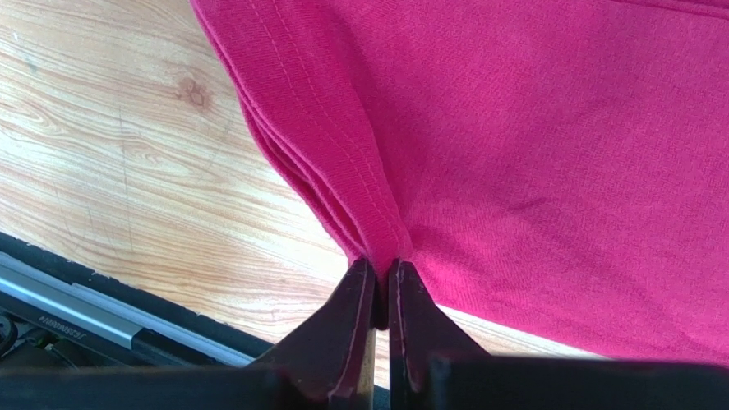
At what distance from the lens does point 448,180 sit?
0.583 ft

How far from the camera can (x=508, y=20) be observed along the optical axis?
5.87 inches

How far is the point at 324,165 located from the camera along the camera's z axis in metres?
0.157

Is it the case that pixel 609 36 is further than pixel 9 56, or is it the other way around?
pixel 9 56

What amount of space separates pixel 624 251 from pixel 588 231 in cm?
1.2

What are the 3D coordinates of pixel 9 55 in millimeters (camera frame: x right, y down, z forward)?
(-160, -68, 243)

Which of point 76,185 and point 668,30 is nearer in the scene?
point 668,30

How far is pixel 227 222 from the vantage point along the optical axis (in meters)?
0.233

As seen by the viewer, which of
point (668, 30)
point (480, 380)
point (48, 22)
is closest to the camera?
point (480, 380)

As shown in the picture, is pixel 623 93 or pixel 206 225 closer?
pixel 623 93

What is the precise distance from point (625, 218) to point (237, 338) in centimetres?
19.5

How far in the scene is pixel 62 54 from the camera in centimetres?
22.9

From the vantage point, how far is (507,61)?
0.154m

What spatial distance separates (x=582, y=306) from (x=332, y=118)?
0.104 metres

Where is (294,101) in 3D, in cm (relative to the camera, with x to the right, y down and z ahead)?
(-2.1, -3.1, 16.1)

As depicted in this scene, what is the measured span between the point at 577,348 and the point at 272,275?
12.9 cm

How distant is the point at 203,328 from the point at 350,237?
0.156 meters

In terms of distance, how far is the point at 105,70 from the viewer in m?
0.224

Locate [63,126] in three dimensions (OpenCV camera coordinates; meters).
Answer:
(-0.139, -0.036, 0.249)

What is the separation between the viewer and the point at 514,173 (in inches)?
6.59

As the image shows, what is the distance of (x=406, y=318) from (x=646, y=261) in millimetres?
101

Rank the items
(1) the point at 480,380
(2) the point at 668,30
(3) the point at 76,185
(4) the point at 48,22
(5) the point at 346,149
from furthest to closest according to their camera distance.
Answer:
(3) the point at 76,185, (4) the point at 48,22, (5) the point at 346,149, (2) the point at 668,30, (1) the point at 480,380

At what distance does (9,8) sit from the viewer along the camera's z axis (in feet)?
0.755
